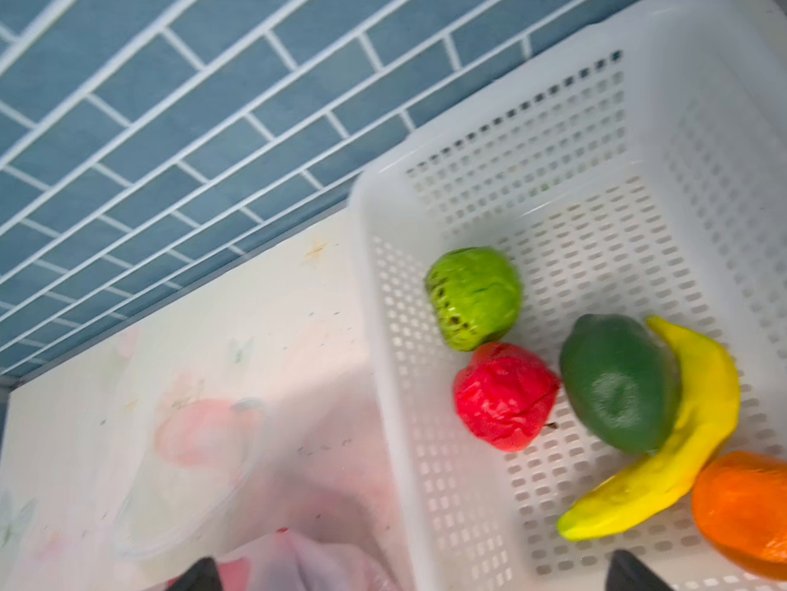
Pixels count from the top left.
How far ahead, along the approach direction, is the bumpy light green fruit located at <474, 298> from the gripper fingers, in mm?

211

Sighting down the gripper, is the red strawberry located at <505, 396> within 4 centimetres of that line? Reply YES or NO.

NO

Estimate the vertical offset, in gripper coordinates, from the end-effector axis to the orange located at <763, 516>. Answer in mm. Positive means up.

-80

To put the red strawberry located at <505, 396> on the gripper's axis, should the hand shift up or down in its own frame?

down

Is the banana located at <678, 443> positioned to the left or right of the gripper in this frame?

right

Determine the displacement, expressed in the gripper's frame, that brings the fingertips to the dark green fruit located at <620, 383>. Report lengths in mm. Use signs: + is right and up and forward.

[131, -42, 145]

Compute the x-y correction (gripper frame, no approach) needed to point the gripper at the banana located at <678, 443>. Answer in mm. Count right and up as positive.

[170, -75]

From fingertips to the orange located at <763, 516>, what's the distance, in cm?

22.2

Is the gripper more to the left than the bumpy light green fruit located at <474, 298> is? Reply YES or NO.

YES

